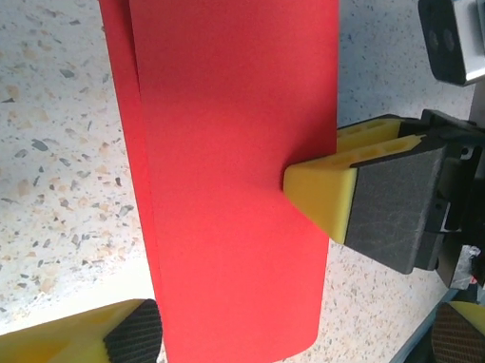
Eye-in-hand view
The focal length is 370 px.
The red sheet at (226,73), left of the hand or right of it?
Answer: left
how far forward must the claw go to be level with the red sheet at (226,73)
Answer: ~0.09 metres
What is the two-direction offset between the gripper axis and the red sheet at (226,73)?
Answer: left 0.03 metres, up 0.04 metres
